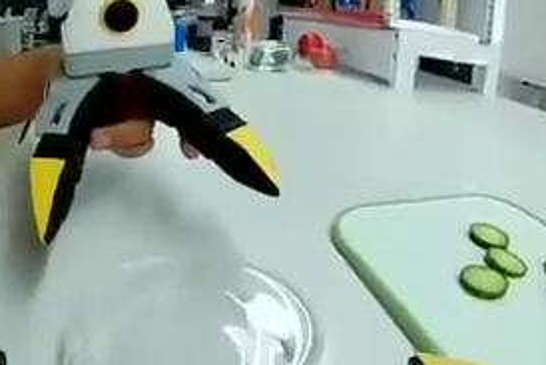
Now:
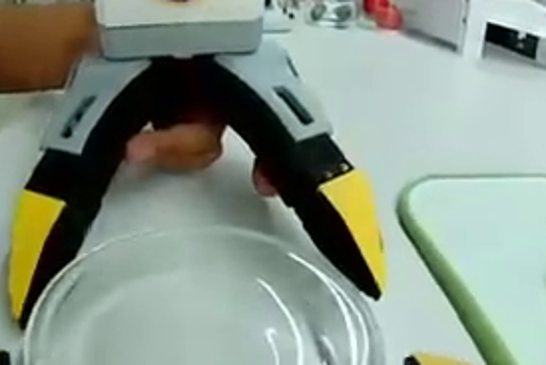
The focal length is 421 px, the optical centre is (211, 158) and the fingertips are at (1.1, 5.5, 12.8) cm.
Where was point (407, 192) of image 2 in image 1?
[339, 219]
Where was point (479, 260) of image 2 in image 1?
[400, 267]
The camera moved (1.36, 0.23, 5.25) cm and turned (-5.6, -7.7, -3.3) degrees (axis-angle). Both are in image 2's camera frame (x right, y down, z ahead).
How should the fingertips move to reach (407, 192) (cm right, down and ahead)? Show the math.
Match in image 1: (339, 219)
Lens distortion: too large to triangulate
Estimated depth ≈ 22.4 cm
Right of the camera ≈ 11.3 cm
Down from the camera ≈ 2.0 cm
From the fingertips = (right, down, depth) - fingertips = (11.3, 2.0, 22.4) - (1.1, 5.5, 12.8) = (10.2, -3.5, 9.6) cm
If I closed now, would that point be between the fingertips? no
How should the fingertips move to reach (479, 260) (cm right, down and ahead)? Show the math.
Match in image 1: (400, 267)
Lens distortion: too large to triangulate
Estimated depth ≈ 16.2 cm
Right of the camera ≈ 12.4 cm
Down from the camera ≈ 4.7 cm
From the fingertips = (right, down, depth) - fingertips = (12.4, 4.7, 16.2) - (1.1, 5.5, 12.8) = (11.3, -0.8, 3.4) cm
If I closed now, would that point be between the fingertips? no
